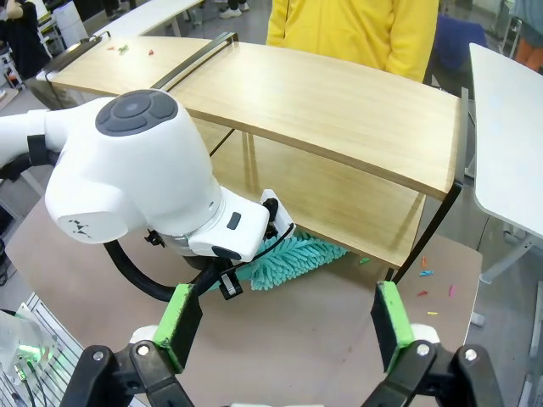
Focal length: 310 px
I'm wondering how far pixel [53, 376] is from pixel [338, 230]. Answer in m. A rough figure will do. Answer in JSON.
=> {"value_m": 0.79}
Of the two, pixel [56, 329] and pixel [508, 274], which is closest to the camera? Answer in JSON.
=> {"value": "pixel [56, 329]"}
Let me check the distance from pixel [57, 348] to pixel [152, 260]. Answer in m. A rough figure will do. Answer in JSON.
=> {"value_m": 0.37}
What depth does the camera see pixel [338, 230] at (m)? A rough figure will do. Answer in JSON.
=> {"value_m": 0.59}
